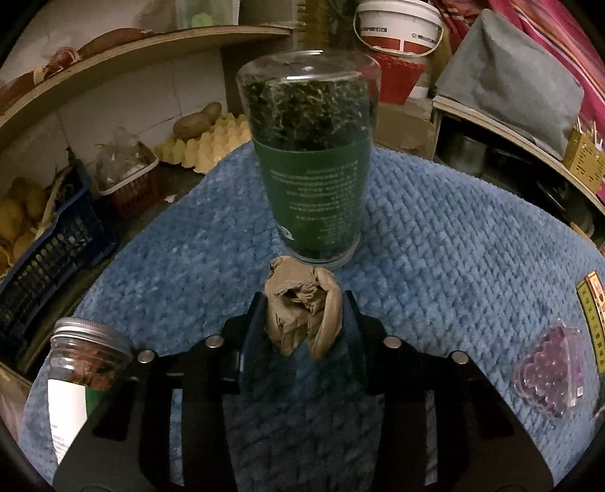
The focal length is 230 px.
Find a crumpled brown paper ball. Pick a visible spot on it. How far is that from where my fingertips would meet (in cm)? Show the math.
Where the fingertips would meet: pixel (302, 302), depth ~ 13.1 cm
Crumpled brown paper ball: pixel (301, 309), depth ~ 11.2 cm
Ahead = object depth - fingertip depth = 11.2 - 13.1 = -1.9 cm
Right of the fingertips ~ 0.0 cm
Down from the fingertips ~ -0.1 cm
Total distance = sqrt(ahead**2 + right**2 + down**2) = sqrt((-1.9)**2 + 0.0**2 + (-0.1)**2) = 1.9 cm
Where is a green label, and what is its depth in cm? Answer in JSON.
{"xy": [312, 166], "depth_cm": 8.9}
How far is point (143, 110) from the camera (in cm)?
41.8
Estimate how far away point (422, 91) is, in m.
0.584
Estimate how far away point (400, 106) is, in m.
0.467
